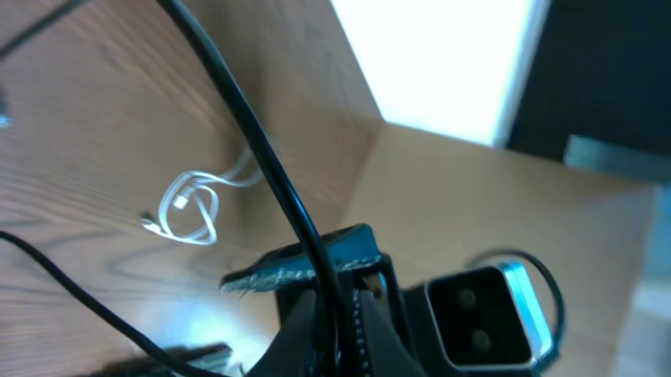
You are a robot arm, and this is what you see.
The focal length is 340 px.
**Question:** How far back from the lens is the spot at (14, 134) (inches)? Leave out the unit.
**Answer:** 12.2

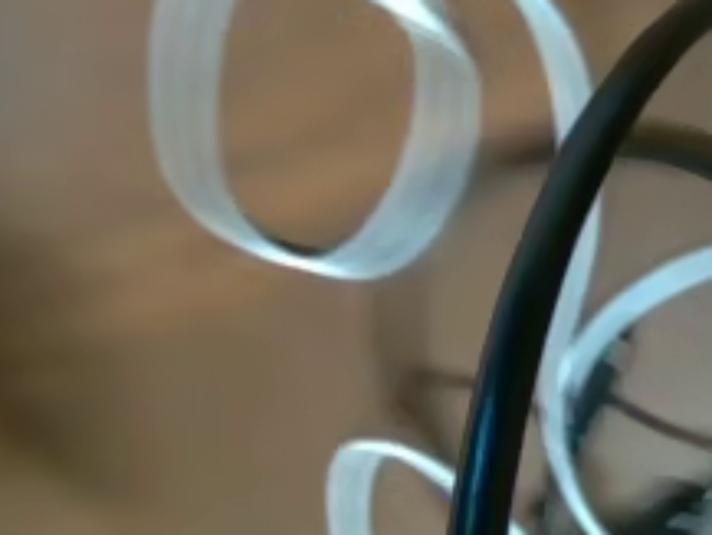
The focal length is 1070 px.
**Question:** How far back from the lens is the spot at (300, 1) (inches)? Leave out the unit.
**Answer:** 11.2

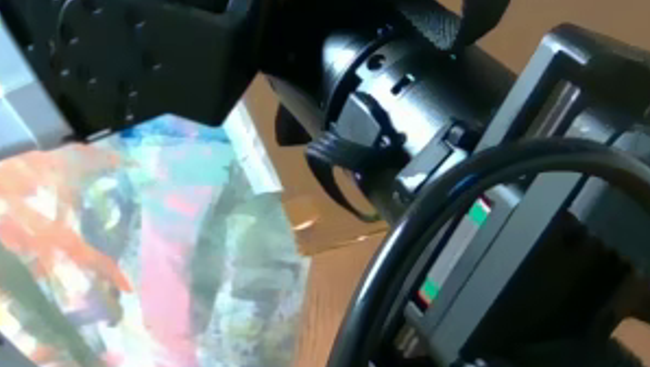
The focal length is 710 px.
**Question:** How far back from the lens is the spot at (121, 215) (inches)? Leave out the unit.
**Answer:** 39.5

